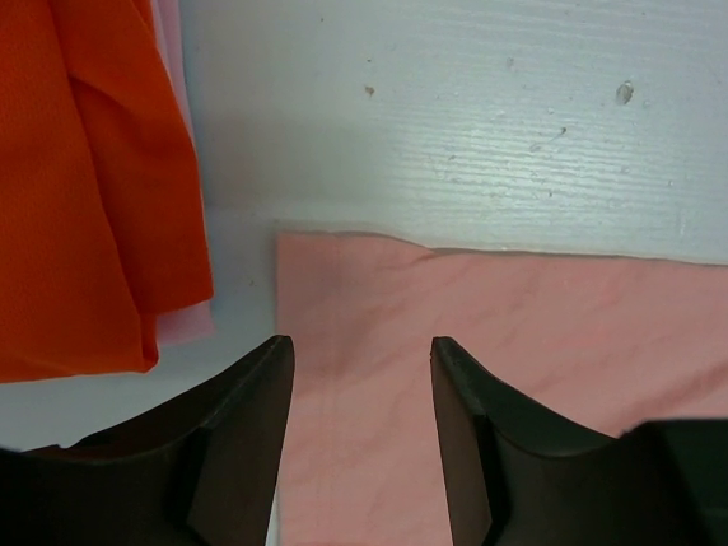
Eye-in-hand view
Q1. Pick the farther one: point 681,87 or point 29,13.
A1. Point 681,87

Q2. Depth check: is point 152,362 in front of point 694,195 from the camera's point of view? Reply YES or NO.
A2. YES

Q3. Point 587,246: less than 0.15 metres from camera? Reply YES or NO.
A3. NO

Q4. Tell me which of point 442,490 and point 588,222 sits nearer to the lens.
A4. Point 588,222

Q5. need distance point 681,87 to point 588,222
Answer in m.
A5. 0.059 metres

